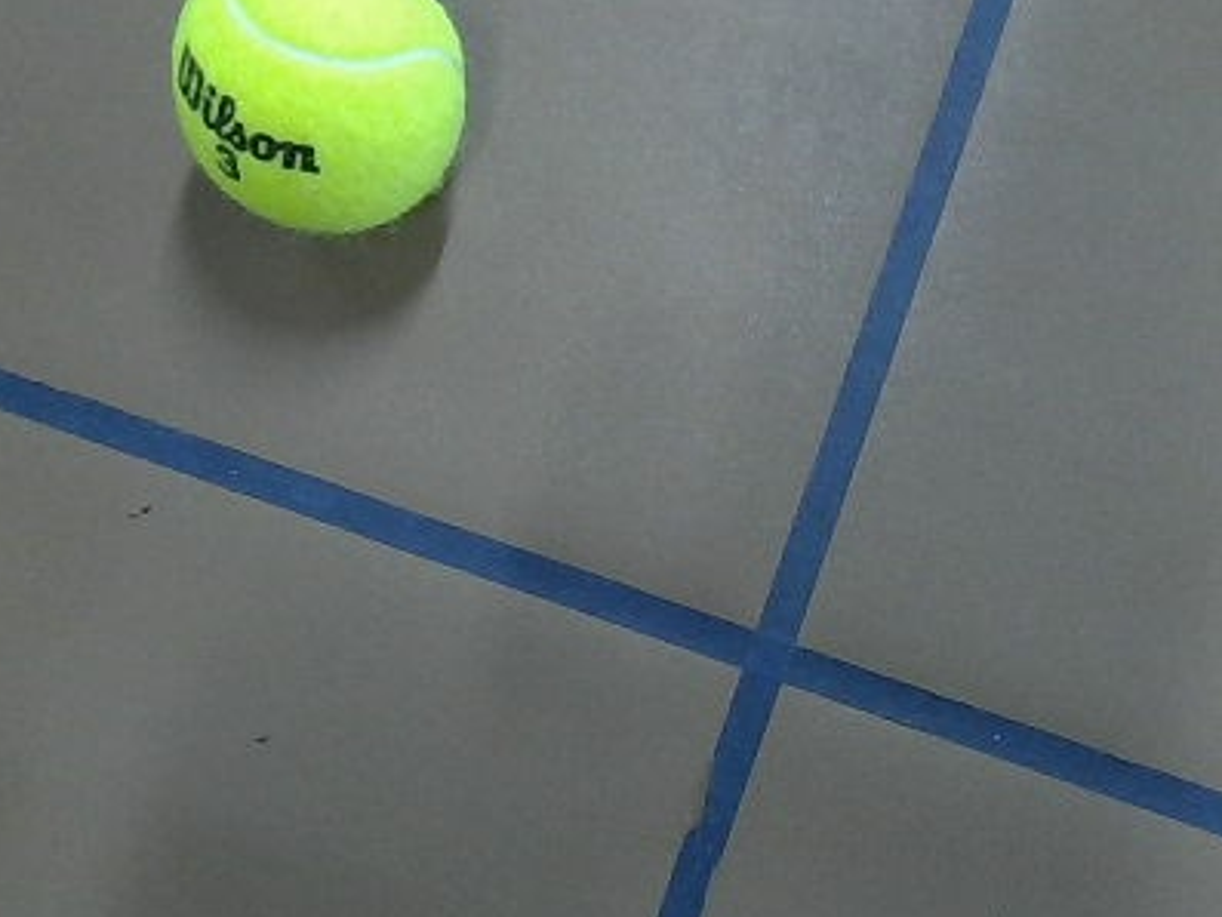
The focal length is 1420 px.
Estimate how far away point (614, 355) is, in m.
0.36
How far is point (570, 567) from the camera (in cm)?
35.3
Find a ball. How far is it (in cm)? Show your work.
Location: (315, 44)
Endpoints: (173, 80), (463, 80)
Size in the image = 463 − 173 = 290 px
True size ≈ 6.4 cm
Distance from the camera = focal length × true size / size in the image = 1420 × 6.4 / 290 = 31.3 cm
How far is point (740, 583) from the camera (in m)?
0.35
